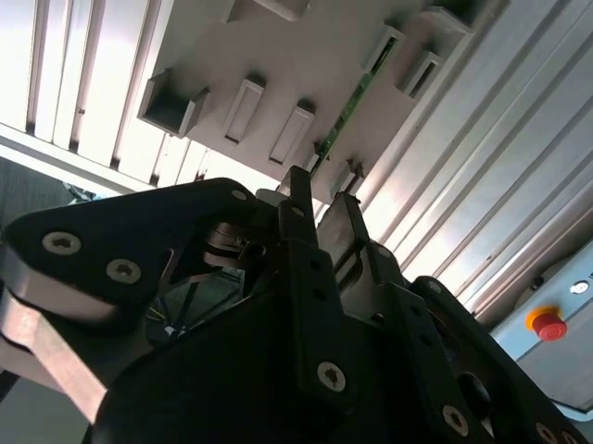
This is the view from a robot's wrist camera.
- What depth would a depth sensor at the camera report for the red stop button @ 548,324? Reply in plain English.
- In camera coordinates, the red stop button @ 548,324 has a depth of 370 mm.
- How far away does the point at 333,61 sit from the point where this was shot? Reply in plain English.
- The photo places the point at 333,61 at a depth of 293 mm.
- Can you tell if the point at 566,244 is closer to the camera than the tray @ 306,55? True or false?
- false
